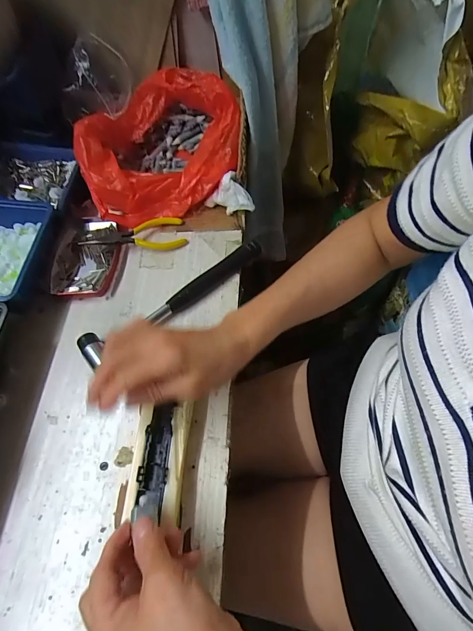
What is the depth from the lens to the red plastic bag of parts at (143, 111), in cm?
46.8
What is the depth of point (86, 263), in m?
0.422
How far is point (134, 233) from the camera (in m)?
0.425
